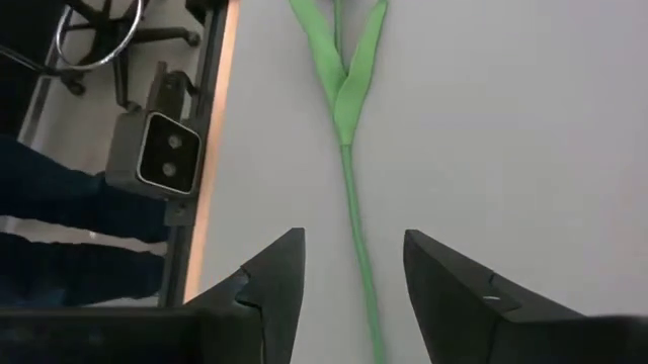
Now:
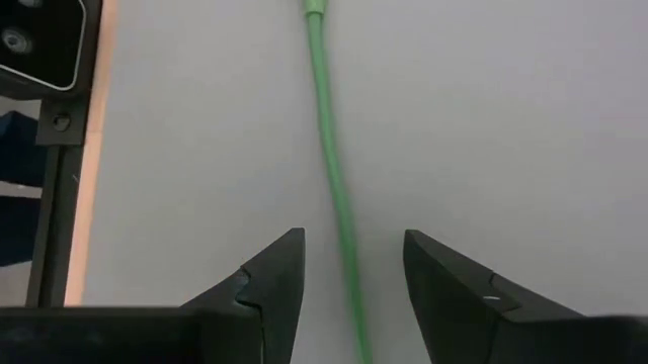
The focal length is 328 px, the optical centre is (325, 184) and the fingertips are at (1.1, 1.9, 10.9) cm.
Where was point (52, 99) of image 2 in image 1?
[176, 198]
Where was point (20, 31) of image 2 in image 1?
[171, 163]
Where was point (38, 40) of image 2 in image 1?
[177, 166]
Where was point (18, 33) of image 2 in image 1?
[170, 164]
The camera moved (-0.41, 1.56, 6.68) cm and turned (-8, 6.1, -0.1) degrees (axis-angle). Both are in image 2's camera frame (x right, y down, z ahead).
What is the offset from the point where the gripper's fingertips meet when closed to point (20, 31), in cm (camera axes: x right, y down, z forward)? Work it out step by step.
In image 1: (171, 163)
Lens distortion: small
Corrected for the turn = (171, 163) rotated by (8, -6.1, 0.1) degrees = (122, 113)
Disparity in x = 122 - 20 = 102 px
Pixels from centre = 122 - 325 = -203 px
Depth = (focal length × move right - pixels from centre × move ahead) / disparity = (328 × (-0.41) - (-203) × 6.68) / 102 = (-134.48 - (-1356.04)) / 102 = 1221.56 / 102 = 12.0 cm
Right of the camera = (x - centre x) × depth / focal length = (20 - 325) × 12.0 / 328 = -11.2 cm
Down from the camera = (y - centre y) × depth / focal length = (31 - 184) × 12.0 / 328 = -5.6 cm
Offset = (right, down, depth) - fingertips = (-11.2, -5.6, 12.0) - (1.1, 1.9, 10.9) = (-12.3, -7.5, 1.1) cm
Would the fingertips close on that exact spot? no
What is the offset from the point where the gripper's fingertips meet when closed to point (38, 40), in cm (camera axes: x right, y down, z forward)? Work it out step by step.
In image 1: (177, 166)
Lens distortion: small
Corrected for the turn = (177, 166) rotated by (8, -6.1, 0.1) degrees = (129, 117)
Disparity in x = 129 - 38 = 91 px
Pixels from centre = 129 - 325 = -196 px
Depth = (focal length × move right - pixels from centre × move ahead) / disparity = (328 × (-0.41) - (-196) × 6.68) / 91 = (-134.48 - (-1309.28)) / 91 = 1174.8 / 91 = 12.9 cm
Right of the camera = (x - centre x) × depth / focal length = (38 - 325) × 12.9 / 328 = -11.3 cm
Down from the camera = (y - centre y) × depth / focal length = (40 - 184) × 12.9 / 328 = -5.7 cm
Offset = (right, down, depth) - fingertips = (-11.3, -5.7, 12.9) - (1.1, 1.9, 10.9) = (-12.4, -7.6, 2.0) cm
Would the fingertips close on that exact spot? no
